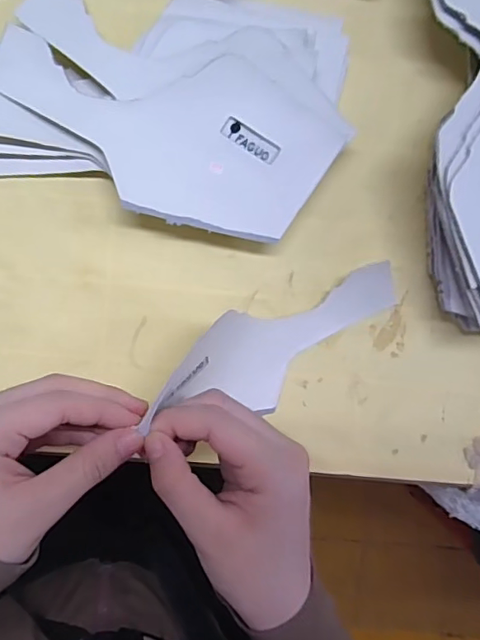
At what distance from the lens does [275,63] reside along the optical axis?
0.983 ft

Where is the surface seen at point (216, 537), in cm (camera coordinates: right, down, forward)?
(-1.2, 9.9, 23.6)

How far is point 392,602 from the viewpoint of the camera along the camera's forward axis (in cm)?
120.1

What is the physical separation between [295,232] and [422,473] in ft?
0.580

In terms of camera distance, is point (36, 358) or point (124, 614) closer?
point (36, 358)

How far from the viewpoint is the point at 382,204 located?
347mm

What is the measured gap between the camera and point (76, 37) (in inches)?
11.51

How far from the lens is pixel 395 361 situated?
354 mm

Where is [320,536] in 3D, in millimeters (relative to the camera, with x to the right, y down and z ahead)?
(173, 490, 1206)

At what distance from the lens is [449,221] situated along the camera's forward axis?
1.001 feet

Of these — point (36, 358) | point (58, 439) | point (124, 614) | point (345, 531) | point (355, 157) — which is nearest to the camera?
point (58, 439)

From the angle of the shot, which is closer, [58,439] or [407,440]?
[58,439]

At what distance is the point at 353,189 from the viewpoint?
345mm

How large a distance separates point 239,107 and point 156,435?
0.186m

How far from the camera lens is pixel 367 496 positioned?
1.197 meters

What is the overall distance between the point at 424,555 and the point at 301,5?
1.155m

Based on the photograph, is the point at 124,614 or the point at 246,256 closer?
the point at 246,256

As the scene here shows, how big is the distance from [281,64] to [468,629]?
128.8 centimetres

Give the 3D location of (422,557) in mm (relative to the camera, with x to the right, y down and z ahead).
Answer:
(383, 514, 1185)

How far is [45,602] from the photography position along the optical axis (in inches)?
15.15

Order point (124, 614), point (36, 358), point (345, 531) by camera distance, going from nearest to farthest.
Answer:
1. point (36, 358)
2. point (124, 614)
3. point (345, 531)

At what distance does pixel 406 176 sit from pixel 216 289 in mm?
135

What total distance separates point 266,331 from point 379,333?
7.8 centimetres
